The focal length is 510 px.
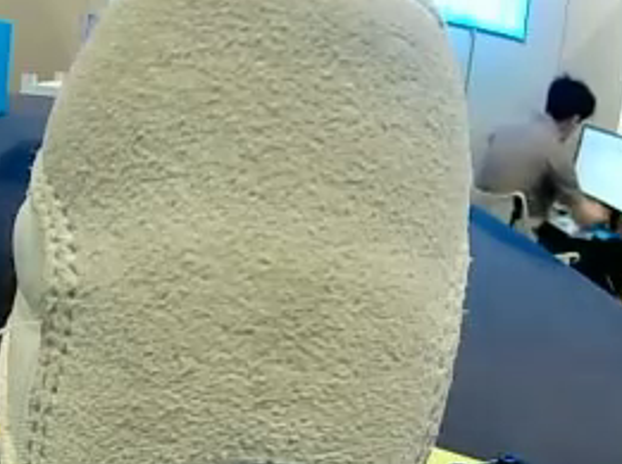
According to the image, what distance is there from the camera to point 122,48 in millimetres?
68

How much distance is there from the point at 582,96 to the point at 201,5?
2.177 meters

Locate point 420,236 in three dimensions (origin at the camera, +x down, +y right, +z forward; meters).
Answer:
(0.001, 0.017, 0.078)

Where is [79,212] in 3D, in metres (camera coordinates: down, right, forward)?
(-0.003, -0.033, 0.067)

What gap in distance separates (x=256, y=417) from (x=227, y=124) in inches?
1.64

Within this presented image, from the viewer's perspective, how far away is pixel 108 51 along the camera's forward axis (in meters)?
0.069

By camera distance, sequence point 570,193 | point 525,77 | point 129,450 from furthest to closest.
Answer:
point 525,77 → point 570,193 → point 129,450

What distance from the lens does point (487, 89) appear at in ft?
6.941

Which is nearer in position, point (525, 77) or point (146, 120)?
point (146, 120)

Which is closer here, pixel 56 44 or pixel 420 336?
pixel 420 336

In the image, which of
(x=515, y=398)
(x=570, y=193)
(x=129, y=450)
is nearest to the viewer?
(x=129, y=450)

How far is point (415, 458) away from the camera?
0.078m

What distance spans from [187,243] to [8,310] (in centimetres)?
16.0

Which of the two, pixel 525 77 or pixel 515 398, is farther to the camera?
pixel 525 77

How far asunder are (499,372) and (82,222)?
223mm

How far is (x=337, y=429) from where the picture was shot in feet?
0.235

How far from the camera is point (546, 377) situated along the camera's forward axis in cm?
24.0

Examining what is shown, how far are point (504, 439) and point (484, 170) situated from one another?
6.598ft

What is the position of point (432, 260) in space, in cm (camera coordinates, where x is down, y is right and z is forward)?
(0.4, 2.0, 7.9)

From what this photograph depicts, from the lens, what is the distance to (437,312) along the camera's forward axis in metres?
0.079

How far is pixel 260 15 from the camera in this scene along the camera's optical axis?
6.9 centimetres

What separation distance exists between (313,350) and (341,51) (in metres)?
0.044

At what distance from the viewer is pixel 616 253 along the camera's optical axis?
207.5 cm
